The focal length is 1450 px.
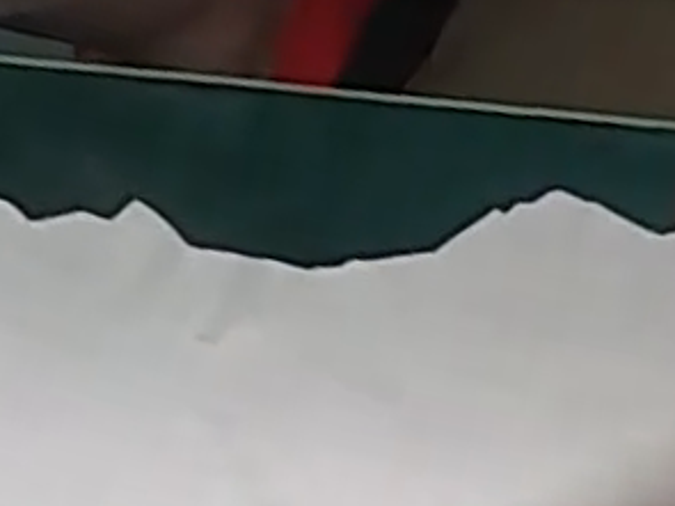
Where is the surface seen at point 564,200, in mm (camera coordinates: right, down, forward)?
(42, -10, 268)

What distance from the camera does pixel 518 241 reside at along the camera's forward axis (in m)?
0.27

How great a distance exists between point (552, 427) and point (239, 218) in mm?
70

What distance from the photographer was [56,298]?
27.2 cm

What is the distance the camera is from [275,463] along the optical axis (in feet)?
0.86

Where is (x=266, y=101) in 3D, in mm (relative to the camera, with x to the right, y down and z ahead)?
(-13, -29, 276)

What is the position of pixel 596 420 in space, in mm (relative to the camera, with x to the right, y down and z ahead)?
(46, 30, 256)

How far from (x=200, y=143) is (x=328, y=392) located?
0.05 metres

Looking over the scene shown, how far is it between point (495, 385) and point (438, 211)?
35 millimetres

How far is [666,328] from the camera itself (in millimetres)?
260

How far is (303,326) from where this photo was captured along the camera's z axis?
0.27 metres

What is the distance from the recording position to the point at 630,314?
0.856ft

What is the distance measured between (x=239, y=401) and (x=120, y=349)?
0.02 metres

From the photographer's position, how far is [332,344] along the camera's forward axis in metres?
0.26

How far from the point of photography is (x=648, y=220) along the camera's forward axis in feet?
0.88

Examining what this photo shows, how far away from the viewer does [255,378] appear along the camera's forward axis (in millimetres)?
265

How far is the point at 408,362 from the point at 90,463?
6.0 centimetres

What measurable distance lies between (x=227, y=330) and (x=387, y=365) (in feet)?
0.10
